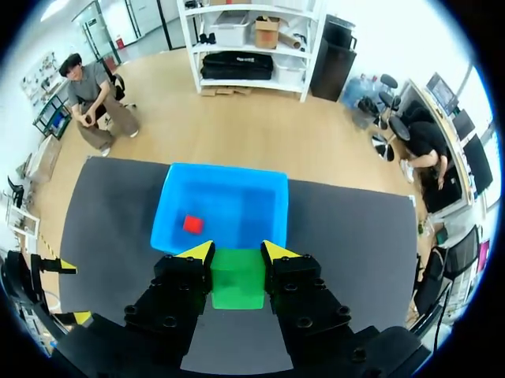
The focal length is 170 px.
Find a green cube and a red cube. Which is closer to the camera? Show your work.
Green cube: at (237, 277), depth ≈ 8.4 cm
Red cube: at (192, 224), depth ≈ 30.1 cm
Comparison: 8.4 < 30.1
Answer: green cube
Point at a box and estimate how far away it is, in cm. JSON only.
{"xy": [237, 179], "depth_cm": 32.9}
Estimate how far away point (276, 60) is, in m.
1.277
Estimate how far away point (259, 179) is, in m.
0.319
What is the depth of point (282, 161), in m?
1.241
